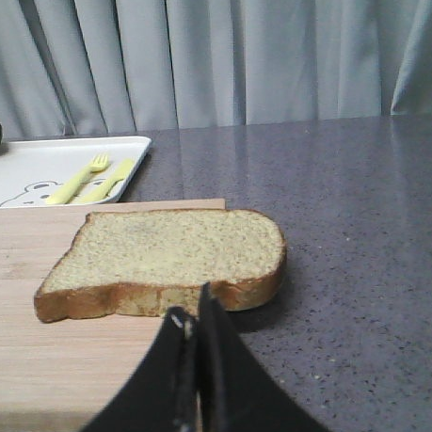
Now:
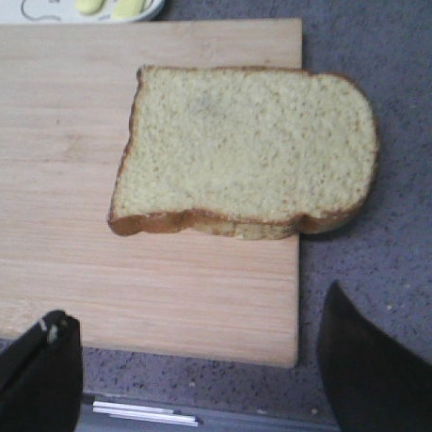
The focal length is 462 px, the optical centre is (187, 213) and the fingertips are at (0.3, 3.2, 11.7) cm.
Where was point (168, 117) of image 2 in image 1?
[107, 235]
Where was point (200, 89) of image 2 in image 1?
[137, 221]
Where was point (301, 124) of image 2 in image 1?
[220, 234]
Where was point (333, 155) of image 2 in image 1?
[247, 249]
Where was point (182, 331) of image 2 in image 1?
[93, 391]
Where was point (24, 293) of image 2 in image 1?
out of view
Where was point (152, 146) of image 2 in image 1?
[89, 251]
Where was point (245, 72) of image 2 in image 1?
[176, 212]
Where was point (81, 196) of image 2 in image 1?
[13, 299]
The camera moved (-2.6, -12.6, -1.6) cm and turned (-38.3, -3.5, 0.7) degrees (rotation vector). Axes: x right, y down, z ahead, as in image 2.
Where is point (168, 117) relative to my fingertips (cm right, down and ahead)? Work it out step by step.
Same point in image 1: (107, 235)
Lens distortion: small
Without the rotation = (107, 235) rotated by (38.3, 3.5, -0.7) degrees = (120, -115)
Shift in y = -115 − 117 = -232 px
Pixels from centre = -115 − 213 = -328 px
Depth = (focal length × move down − pixels from centre × move ahead) ÷ shift = (462 × (-12.6) − (-328) × (-1.6)) ÷ (-232) = (-5821.2 − 524.8) ÷ (-232) = -6346 ÷ (-232) = 27.4 cm
Right of the camera = (x − centre x) × depth ÷ focal length = (168 − 187) × 27.4 ÷ 462 = -1.1 cm
Down from the camera = (y − centre y) × depth ÷ focal length = (117 − 213) × 27.4 ÷ 462 = -5.7 cm
Offset = (right, down, depth) − fingertips = (-1.1, -5.7, 27.4) − (0.3, 3.2, 11.7) = (-1.4, -8.9, 15.7) cm
Between the fingers? no
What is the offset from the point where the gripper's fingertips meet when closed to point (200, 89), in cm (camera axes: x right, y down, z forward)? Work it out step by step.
Same point in image 1: (137, 221)
Lens distortion: small
Without the rotation = (137, 221) rotated by (38.3, 3.5, -0.7) degrees = (155, -137)
Shift in y = -137 − 89 = -226 px
Pixels from centre = -137 − 213 = -350 px
Depth = (focal length × move down − pixels from centre × move ahead) ÷ shift = (462 × (-12.6) − (-350) × (-1.6)) ÷ (-226) = (-5821.2 − 560) ÷ (-226) = -6381.2 ÷ (-226) = 28.2 cm
Right of the camera = (x − centre x) × depth ÷ focal length = (200 − 187) × 28.2 ÷ 462 = 0.8 cm
Down from the camera = (y − centre y) × depth ÷ focal length = (89 − 213) × 28.2 ÷ 462 = -7.6 cm
Offset = (right, down, depth) − fingertips = (0.8, -7.6, 28.2) − (0.3, 3.2, 11.7) = (0.5, -10.8, 16.5) cm
Between the fingers? no
